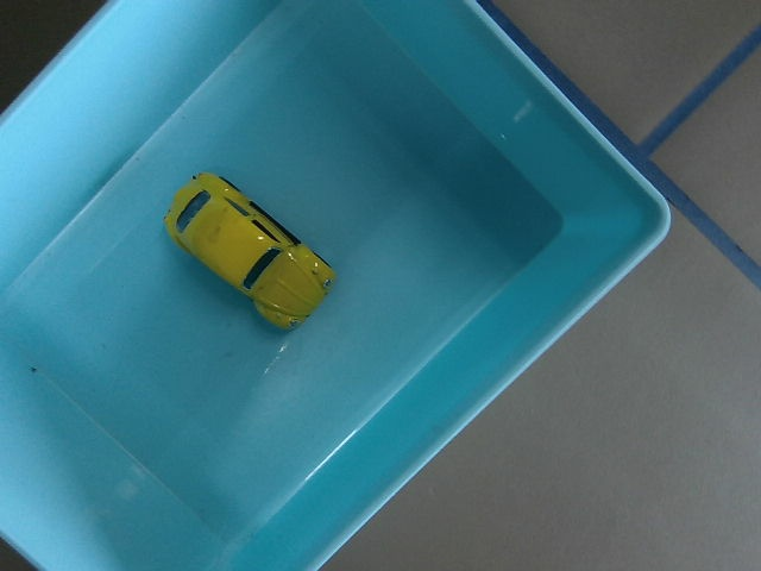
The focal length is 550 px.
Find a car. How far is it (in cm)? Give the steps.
Location: (218, 225)
Endpoints: (177, 191), (316, 307)
Apparent size = sqrt((316 - 177)**2 + (307 - 191)**2) = 181 px
True size ~ 10.8 cm
Depth = focal length * true size / apparent size = 550 * 10.8 / 181 = 32.8 cm
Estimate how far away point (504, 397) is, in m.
0.357
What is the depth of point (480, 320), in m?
0.339
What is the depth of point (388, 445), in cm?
30.4
